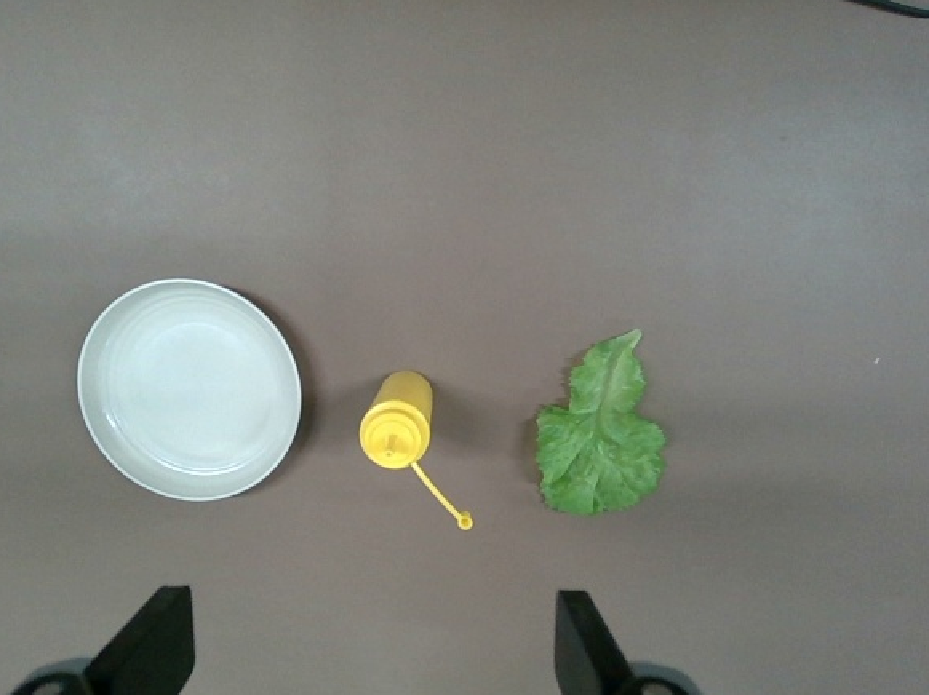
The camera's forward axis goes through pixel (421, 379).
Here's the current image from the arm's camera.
Give me the signed offset of the yellow squeeze bottle from the camera along each of the axes x right, y down, z forward, in cm. -> (-1.6, 2.7, 40.7)
Provide the 3D position vector of the leaf in the camera's frame, axes x right, y down, z forward, in cm. -> (15.5, 6.4, 53.7)
